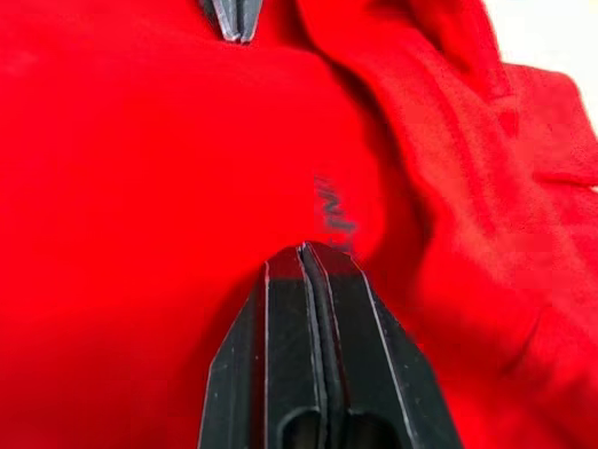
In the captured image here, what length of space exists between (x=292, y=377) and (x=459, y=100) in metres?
0.10

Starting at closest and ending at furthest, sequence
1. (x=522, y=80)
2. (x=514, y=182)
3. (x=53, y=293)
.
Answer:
(x=53, y=293) < (x=514, y=182) < (x=522, y=80)

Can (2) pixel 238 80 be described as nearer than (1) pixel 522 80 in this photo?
Yes

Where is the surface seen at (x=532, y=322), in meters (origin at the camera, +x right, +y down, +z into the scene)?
(0.045, 0.019, 0.088)

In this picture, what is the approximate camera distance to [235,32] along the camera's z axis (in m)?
0.13

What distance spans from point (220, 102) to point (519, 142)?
0.10m

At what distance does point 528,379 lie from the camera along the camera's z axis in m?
0.09

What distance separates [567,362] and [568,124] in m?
0.11

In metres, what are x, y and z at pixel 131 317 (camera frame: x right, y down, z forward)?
(-0.032, 0.018, 0.086)

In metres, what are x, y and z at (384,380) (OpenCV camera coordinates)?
(0.011, 0.021, 0.061)

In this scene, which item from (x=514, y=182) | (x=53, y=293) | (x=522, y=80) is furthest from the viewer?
(x=522, y=80)

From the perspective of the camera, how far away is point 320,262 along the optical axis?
83 millimetres

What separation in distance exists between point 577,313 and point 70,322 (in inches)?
3.97

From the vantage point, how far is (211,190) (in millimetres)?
101

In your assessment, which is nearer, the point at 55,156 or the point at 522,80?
the point at 55,156

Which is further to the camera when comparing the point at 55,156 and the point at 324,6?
the point at 324,6

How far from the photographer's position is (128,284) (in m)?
0.09

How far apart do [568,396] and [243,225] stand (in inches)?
2.87

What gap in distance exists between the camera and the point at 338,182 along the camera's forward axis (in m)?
0.11

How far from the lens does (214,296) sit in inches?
3.57

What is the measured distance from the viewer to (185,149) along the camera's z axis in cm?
10.3

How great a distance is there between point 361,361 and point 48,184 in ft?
0.25

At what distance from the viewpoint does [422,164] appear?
110mm
